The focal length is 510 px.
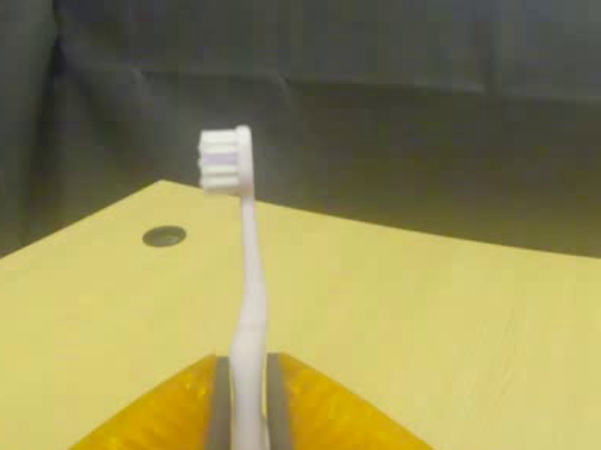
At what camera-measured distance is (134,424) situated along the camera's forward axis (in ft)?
0.353

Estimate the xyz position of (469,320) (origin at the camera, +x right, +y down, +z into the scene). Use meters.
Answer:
(0.153, 0.102, 0.430)

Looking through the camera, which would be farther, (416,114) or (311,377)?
(416,114)

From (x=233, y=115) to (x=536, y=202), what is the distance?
0.473 metres

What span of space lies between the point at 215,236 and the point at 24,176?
49.8cm

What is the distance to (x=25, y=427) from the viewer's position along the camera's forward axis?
305mm

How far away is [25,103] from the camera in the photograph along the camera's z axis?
78.1 centimetres

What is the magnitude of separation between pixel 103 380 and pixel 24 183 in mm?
658

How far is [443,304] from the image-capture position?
45.6cm

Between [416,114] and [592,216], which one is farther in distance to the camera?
[416,114]

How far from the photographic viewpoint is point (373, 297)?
0.478m

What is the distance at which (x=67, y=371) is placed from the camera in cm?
36.7

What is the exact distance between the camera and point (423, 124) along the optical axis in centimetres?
61.5

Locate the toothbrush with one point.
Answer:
[249, 303]

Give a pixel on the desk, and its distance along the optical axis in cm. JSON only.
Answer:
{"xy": [581, 382], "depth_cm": 33.2}

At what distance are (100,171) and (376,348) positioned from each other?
0.639 metres

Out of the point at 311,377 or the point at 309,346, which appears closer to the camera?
the point at 311,377

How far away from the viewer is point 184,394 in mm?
124

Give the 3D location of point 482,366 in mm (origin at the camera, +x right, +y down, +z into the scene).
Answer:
(146, 134, 370)
